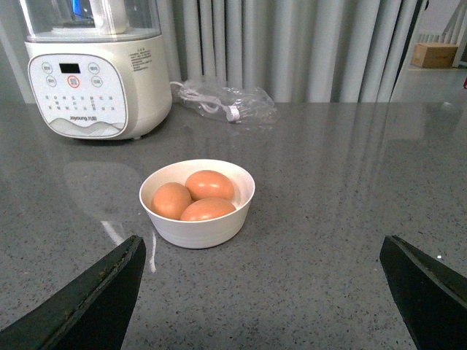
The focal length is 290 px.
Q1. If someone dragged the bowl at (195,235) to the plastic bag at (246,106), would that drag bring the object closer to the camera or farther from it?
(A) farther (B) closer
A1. A

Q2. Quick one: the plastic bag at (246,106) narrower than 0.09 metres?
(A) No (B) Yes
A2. B

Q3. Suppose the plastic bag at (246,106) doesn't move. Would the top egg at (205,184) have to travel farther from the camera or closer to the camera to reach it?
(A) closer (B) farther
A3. B

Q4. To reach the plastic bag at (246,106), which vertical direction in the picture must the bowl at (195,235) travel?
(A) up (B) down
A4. A

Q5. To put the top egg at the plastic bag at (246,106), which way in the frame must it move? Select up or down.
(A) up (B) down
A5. A

